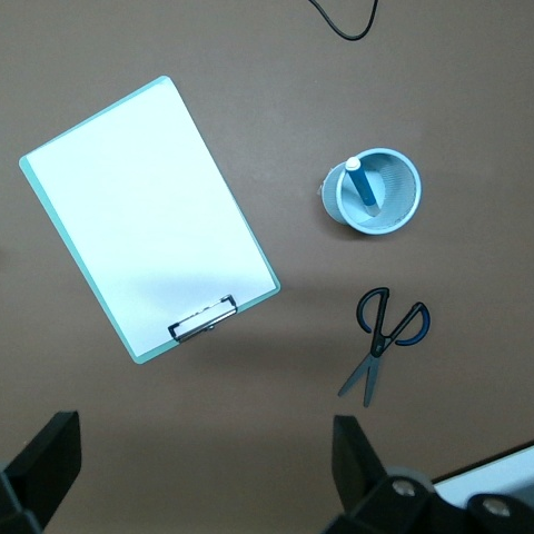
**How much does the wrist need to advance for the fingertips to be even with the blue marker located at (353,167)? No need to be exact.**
29 cm.

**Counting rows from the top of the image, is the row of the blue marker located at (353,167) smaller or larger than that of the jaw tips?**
The row number is smaller for the blue marker located at (353,167).

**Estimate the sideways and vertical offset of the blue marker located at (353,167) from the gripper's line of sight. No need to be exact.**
Go 13 cm to the right and 13 cm up.

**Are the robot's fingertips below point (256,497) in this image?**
No.

